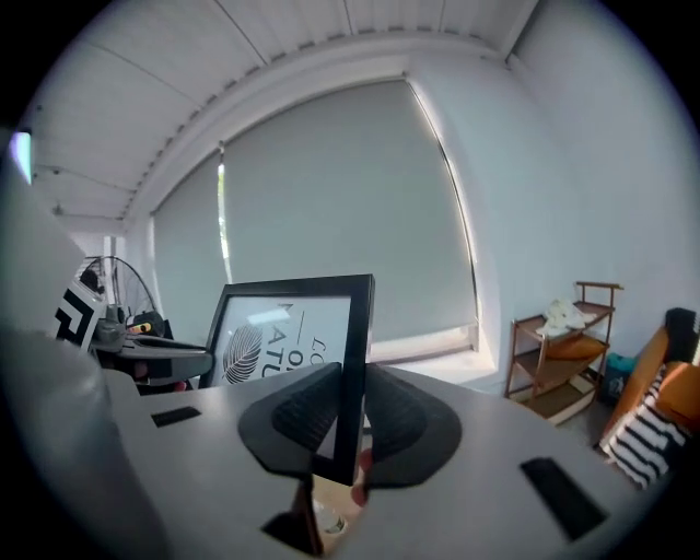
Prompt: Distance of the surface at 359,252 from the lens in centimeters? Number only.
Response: 119.0

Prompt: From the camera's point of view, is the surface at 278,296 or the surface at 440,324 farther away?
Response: surface at 440,324

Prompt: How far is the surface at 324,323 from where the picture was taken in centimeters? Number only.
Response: 13.0

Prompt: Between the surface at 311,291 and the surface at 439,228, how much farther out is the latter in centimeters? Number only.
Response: 93.2

